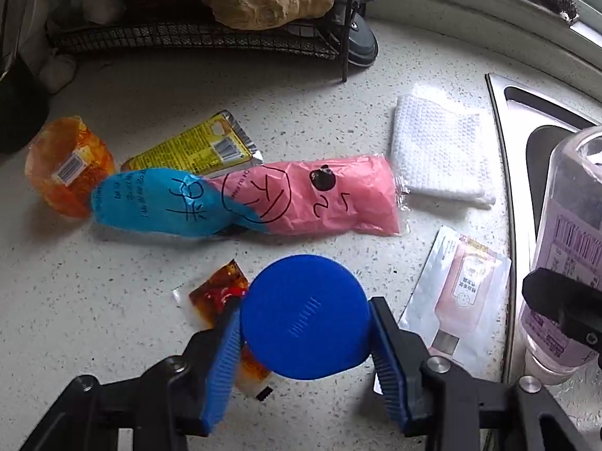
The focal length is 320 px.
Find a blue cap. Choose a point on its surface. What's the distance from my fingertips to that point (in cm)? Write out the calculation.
Where the fingertips would meet: pixel (302, 303), depth ≈ 13.1 cm
Blue cap: pixel (306, 322), depth ≈ 10.1 cm
Ahead = object depth - fingertip depth = 10.1 - 13.1 = -3.0 cm
Right of the fingertips ≈ 0.1 cm
Down from the fingertips ≈ -0.1 cm
Total distance = sqrt(ahead^2 + right^2 + down^2) = sqrt((-3.0)^2 + 0.1^2 + (-0.1)^2) = 3.0 cm
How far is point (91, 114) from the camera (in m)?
0.26
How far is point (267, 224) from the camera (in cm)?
18.5
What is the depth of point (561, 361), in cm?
10.2
